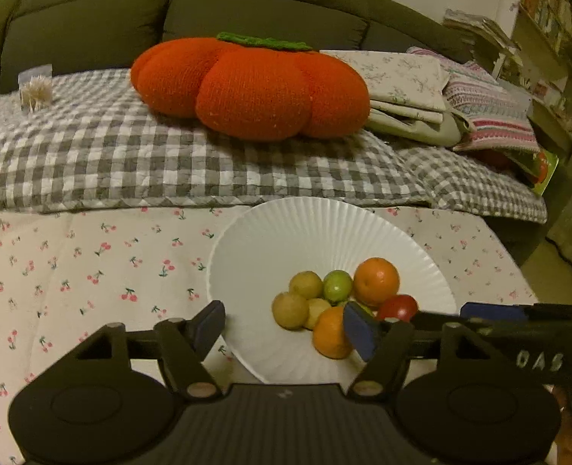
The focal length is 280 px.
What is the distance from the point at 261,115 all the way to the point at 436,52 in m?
0.93

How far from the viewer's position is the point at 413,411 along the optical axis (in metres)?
0.05

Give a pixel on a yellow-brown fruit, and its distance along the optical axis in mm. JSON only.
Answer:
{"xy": [290, 310], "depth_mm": 197}

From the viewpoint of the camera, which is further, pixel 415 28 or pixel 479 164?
pixel 415 28

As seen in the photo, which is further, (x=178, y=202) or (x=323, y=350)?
(x=178, y=202)

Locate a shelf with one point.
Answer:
(546, 41)

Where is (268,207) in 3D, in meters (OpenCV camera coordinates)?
(-0.017, -0.024, 0.271)

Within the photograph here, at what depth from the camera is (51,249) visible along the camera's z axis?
0.22 metres

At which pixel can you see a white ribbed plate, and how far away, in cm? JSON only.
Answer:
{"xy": [319, 231], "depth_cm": 28.4}

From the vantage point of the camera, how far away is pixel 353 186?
364mm

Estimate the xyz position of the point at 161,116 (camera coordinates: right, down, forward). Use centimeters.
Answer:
(-16.4, -15.4, 32.7)

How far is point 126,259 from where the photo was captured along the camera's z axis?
0.770 feet

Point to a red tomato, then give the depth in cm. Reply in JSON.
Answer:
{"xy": [397, 307], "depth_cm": 20.0}

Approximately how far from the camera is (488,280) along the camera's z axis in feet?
1.04

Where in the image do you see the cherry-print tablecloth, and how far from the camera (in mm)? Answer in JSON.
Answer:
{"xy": [98, 265], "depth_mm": 222}

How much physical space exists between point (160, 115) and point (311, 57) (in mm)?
219

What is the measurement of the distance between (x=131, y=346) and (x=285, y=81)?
298mm

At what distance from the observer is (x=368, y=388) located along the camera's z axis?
0.06 meters

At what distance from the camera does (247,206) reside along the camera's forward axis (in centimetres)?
31.5

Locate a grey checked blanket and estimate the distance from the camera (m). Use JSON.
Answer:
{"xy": [136, 155], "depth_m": 0.280}

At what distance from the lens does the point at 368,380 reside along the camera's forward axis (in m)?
0.06

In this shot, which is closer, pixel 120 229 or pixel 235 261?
pixel 235 261

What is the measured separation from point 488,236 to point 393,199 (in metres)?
0.20
